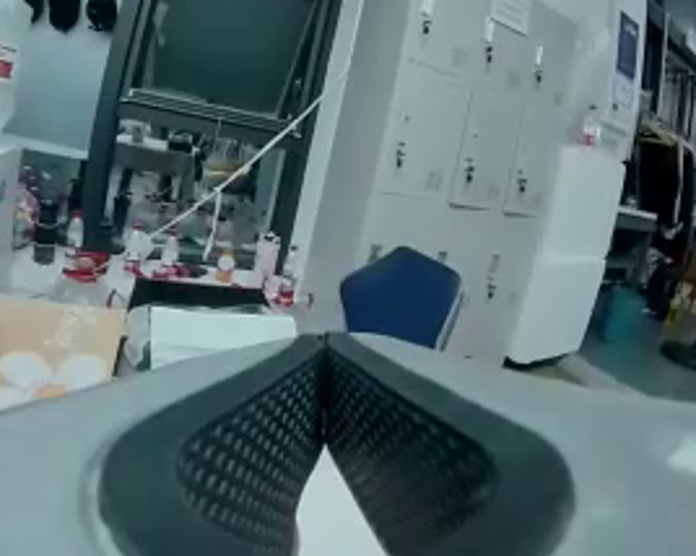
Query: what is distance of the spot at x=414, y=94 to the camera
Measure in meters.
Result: Roughly 1.18 m.
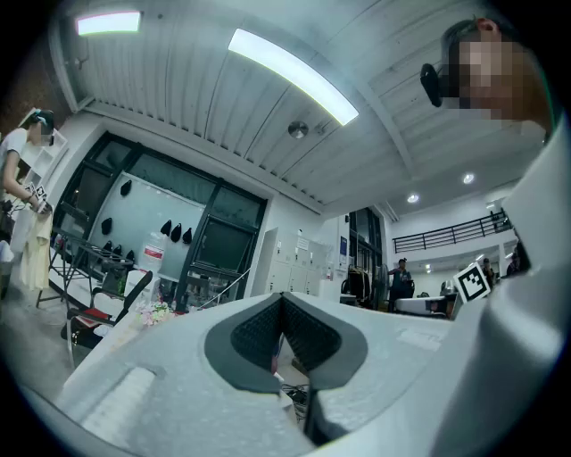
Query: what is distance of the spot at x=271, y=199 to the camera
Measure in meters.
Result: Roughly 2.49 m.
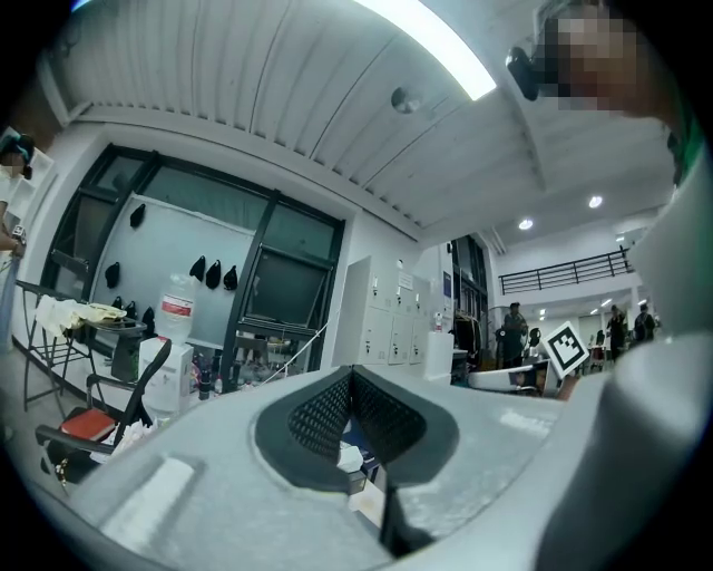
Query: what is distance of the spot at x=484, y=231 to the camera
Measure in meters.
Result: Roughly 5.11 m.
